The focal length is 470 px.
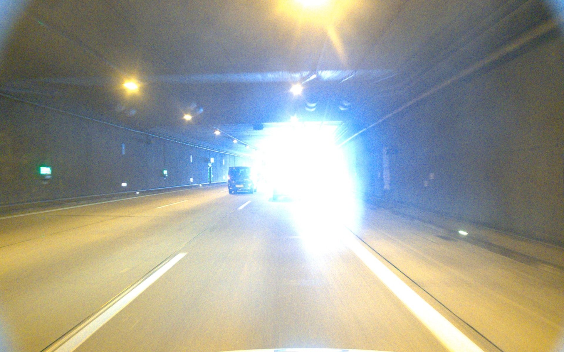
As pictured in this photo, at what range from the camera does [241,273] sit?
7.22m

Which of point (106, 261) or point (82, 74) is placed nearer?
point (106, 261)

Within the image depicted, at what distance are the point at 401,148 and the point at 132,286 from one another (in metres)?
17.0

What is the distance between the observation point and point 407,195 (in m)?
20.6

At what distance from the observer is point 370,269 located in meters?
7.77

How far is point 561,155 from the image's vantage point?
9077mm

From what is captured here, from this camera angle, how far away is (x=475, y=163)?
13185 mm

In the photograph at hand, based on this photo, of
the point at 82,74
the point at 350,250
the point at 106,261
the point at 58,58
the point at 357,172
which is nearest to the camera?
the point at 106,261

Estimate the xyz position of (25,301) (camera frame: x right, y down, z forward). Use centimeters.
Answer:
(-307, 144, 557)

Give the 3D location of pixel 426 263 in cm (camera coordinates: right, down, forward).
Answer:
(243, 150, 825)

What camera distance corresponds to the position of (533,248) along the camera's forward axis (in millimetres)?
9176

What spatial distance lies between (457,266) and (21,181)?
707 inches

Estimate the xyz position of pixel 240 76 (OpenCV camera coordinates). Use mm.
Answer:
(-1813, -3658, 18729)

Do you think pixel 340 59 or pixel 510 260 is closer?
pixel 510 260

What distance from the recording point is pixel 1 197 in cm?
1806

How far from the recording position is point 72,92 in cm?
2305

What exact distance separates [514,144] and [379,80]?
35.8 feet

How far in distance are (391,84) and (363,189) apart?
11.4 meters

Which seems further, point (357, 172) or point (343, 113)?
point (357, 172)

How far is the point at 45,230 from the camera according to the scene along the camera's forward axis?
40.7 ft

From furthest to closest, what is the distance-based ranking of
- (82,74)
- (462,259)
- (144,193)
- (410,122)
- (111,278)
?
(144,193) > (410,122) > (82,74) > (462,259) > (111,278)

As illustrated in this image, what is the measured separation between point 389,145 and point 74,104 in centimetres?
1629

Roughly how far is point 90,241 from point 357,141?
26896mm
